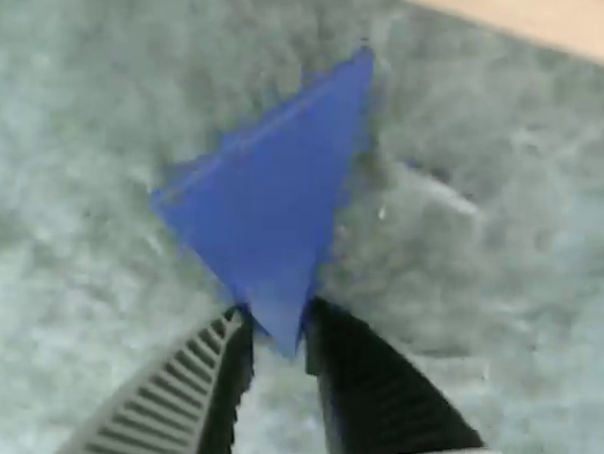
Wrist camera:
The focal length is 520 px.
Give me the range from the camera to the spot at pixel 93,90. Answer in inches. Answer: It's roughly 3.7 in from the lens.
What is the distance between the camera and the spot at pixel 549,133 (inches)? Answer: Roughly 4.0 in from the viewpoint.
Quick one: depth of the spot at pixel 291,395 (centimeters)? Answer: Looks like 12.5 cm.
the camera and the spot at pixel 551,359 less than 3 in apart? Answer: No
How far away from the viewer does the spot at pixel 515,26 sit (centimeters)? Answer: It's about 9.2 cm away.
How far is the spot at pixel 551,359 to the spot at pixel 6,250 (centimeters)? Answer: Close to 12.4 cm.
